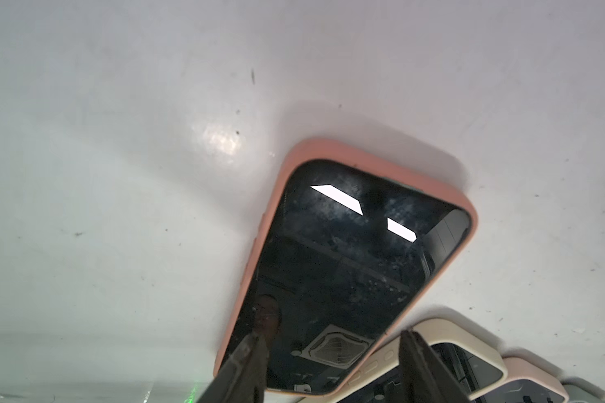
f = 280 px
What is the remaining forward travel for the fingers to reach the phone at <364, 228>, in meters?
around 0.019 m
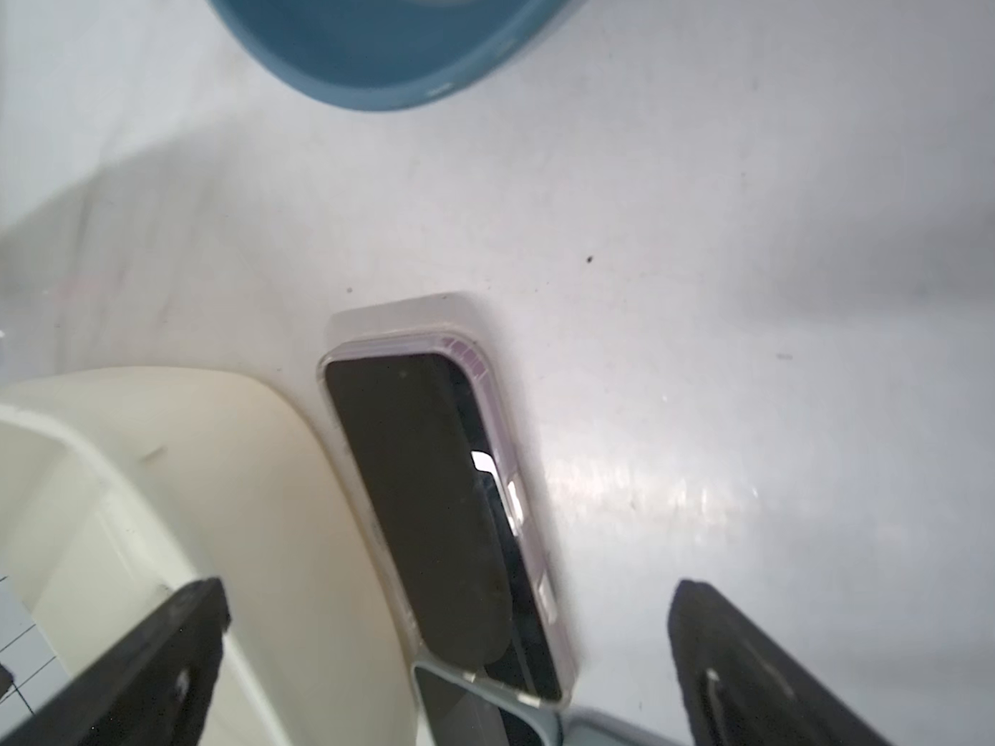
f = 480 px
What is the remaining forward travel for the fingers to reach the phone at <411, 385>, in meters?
around 0.081 m
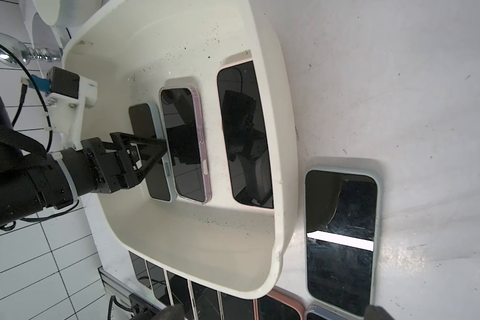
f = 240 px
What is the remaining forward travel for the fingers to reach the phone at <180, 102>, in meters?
around 0.260 m
